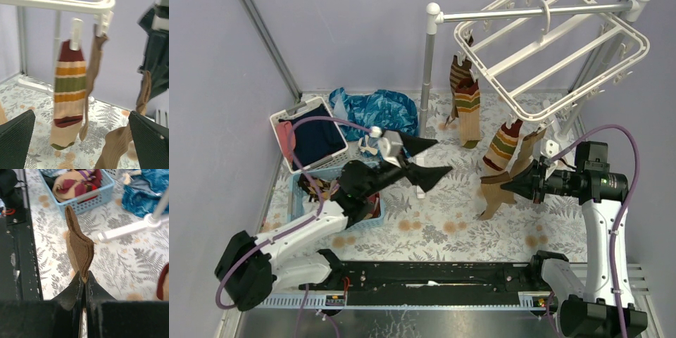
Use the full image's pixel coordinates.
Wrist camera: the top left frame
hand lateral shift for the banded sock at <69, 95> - Left: 1.2 inches
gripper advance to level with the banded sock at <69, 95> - 5.3 inches
